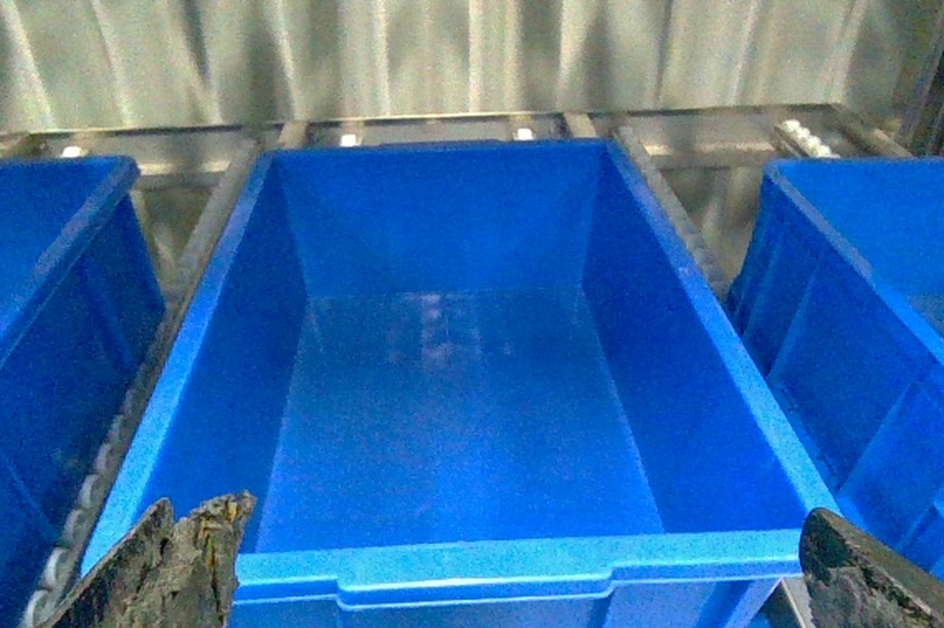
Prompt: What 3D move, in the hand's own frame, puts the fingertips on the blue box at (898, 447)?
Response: The fingertips will meet the blue box at (898, 447) after a gripper-frame move of 0.281 meters to the right, 0.189 meters down and 0.279 meters forward.

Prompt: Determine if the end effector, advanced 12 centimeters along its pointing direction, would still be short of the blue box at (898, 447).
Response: yep

